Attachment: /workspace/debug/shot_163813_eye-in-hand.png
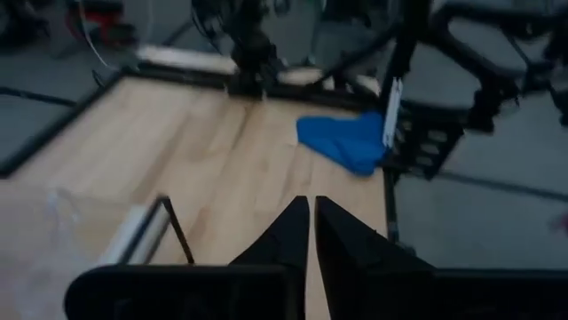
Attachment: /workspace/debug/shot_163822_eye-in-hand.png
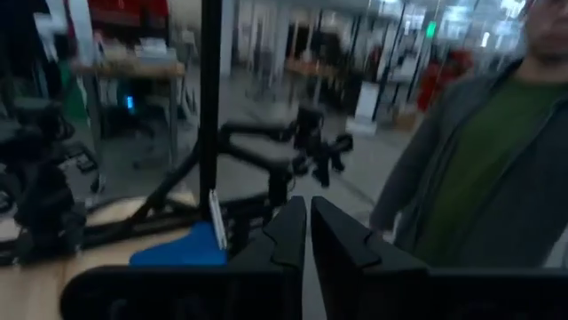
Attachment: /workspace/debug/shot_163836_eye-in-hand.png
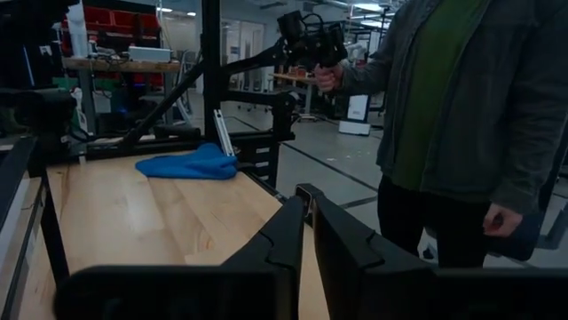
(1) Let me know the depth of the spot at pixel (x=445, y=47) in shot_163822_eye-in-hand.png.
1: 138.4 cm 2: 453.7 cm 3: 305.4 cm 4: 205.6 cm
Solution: 2: 453.7 cm
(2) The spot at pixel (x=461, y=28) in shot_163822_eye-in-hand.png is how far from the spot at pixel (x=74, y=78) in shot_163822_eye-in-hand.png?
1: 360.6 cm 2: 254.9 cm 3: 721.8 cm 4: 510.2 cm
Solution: 4: 510.2 cm
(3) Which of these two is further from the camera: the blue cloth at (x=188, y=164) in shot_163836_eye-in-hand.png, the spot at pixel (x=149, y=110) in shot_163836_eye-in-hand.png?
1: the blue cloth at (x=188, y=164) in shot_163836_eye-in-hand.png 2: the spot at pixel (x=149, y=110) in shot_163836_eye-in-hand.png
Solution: 2: the spot at pixel (x=149, y=110) in shot_163836_eye-in-hand.png
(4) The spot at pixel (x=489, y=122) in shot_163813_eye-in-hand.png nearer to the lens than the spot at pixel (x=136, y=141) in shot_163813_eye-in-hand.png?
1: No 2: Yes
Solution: 1: No
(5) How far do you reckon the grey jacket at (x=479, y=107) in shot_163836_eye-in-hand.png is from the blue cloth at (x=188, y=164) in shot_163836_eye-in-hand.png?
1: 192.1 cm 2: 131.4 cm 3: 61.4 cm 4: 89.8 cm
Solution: 3: 61.4 cm
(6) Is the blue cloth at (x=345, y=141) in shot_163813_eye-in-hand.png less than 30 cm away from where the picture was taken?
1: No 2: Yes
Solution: 1: No
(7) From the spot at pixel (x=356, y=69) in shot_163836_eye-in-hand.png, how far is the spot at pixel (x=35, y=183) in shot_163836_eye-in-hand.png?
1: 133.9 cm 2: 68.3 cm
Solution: 2: 68.3 cm
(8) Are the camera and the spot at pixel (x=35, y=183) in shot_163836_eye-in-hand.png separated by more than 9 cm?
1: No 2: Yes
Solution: 2: Yes
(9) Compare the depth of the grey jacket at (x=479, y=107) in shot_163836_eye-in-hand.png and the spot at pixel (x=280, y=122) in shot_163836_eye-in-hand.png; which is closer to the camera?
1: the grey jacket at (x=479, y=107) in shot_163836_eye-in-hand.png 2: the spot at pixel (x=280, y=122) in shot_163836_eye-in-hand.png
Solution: 1: the grey jacket at (x=479, y=107) in shot_163836_eye-in-hand.png
